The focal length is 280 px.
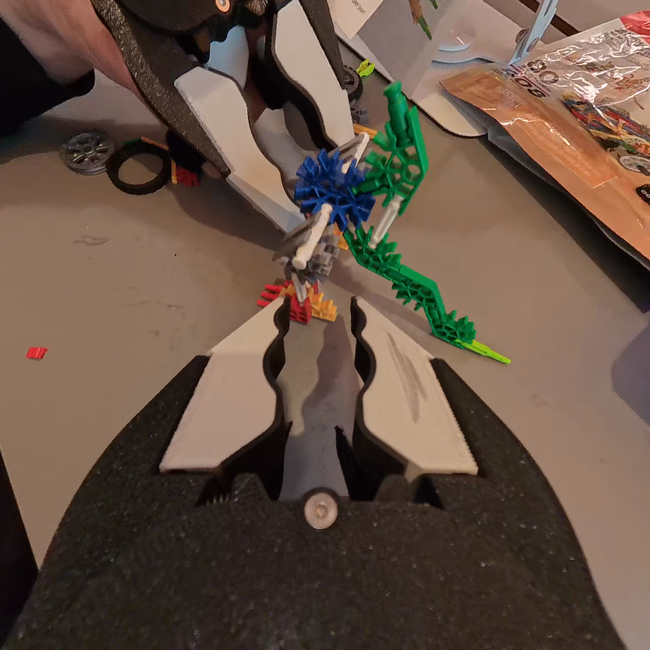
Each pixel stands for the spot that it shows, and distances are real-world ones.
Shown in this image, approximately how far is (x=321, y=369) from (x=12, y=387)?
179 millimetres

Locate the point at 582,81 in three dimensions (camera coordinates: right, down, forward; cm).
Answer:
(24.5, -23.1, 27.4)

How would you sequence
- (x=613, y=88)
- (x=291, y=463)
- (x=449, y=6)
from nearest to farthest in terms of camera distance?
1. (x=291, y=463)
2. (x=449, y=6)
3. (x=613, y=88)

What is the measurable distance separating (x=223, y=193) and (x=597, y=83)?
1.196 ft

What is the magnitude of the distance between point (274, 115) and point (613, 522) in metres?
0.364

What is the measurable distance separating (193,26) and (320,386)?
17.8 cm

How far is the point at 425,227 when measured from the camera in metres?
0.215

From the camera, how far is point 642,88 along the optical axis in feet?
0.883

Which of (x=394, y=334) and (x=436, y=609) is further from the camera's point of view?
(x=394, y=334)

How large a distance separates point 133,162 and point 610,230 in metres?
0.351

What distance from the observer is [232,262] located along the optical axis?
197 mm

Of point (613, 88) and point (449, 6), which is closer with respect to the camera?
point (449, 6)

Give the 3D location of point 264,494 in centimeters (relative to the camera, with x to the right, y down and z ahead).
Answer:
(-1.2, 3.4, 5.7)

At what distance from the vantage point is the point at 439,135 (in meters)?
0.248

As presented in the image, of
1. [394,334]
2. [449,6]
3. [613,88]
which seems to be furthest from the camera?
[613,88]

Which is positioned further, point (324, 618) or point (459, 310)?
point (459, 310)

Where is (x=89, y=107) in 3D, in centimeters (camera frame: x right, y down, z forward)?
(-19.5, -18.0, 23.7)

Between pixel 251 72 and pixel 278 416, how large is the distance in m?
0.196

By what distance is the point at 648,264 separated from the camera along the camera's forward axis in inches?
7.37

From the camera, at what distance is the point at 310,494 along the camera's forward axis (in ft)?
0.496

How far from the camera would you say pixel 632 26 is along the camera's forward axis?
308 millimetres

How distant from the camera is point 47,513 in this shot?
5.62 inches

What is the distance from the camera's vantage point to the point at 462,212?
0.222 meters
